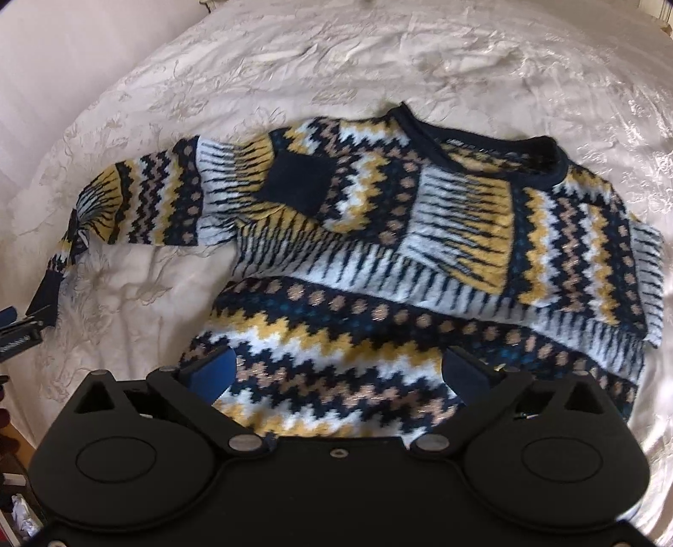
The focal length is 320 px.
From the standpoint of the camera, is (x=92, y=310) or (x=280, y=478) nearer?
(x=280, y=478)

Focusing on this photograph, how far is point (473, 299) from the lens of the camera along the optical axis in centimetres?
21.9

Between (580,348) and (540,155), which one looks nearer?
(580,348)

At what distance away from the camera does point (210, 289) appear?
26.1 cm

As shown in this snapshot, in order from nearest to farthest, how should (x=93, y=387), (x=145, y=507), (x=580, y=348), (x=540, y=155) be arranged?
(x=145, y=507) < (x=93, y=387) < (x=580, y=348) < (x=540, y=155)

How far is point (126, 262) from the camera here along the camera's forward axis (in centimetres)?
29.0

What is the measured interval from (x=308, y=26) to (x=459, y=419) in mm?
633

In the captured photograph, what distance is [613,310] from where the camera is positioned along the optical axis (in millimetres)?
183

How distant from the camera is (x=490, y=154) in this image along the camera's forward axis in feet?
0.90

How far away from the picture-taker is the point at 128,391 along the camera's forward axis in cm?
7.4

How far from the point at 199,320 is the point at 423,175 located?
0.757 feet

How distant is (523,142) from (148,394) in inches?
14.39

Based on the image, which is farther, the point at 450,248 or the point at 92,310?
the point at 92,310

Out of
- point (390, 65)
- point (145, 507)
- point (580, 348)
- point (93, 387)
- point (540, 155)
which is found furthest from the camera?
point (390, 65)

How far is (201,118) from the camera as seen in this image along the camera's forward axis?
36.0 cm

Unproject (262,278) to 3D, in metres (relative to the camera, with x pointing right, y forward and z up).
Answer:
(-0.058, 0.242, -0.004)

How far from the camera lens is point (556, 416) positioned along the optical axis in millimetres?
55

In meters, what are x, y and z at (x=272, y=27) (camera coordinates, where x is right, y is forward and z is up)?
(-0.127, 0.476, 0.484)

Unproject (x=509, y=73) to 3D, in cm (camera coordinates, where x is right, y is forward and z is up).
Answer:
(24.3, 33.3, 28.5)

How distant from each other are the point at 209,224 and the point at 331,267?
12.6 centimetres

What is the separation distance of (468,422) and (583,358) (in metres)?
0.20

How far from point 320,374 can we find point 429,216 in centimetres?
14.5

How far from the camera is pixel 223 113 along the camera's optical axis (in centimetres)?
35.7
